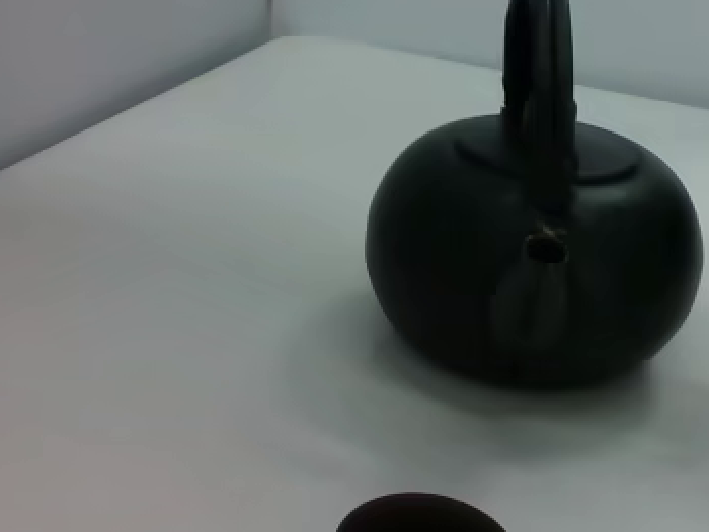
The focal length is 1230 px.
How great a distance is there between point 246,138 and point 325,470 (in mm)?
329

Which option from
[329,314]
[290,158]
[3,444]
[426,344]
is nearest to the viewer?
[3,444]

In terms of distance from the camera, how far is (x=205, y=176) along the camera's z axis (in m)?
0.658

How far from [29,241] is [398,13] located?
16.25 inches

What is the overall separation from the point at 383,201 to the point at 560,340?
87 millimetres

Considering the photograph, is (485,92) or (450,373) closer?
(450,373)

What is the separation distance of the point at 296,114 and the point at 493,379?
337 millimetres

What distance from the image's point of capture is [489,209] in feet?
1.422

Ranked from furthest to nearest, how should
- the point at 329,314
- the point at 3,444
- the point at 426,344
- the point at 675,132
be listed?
the point at 675,132, the point at 329,314, the point at 426,344, the point at 3,444

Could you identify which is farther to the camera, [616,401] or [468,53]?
[468,53]

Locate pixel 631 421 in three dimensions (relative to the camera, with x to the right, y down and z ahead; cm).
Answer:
(10.4, 5.9, 46.5)

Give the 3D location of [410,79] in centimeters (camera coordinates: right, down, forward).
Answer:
(3.9, -13.0, 85.2)

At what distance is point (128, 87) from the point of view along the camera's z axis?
752 mm

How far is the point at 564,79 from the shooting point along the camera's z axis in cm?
42.0

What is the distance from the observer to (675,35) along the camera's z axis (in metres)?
0.844

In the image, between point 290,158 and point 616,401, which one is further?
point 290,158

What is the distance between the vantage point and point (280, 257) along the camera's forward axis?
0.573 metres

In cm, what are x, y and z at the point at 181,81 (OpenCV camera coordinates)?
(-11.4, -12.1, 81.3)

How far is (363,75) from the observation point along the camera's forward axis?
0.847 m

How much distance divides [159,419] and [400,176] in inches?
4.92

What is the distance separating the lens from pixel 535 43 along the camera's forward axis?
420mm

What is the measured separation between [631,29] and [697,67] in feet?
0.177

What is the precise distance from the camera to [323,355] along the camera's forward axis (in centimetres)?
49.3
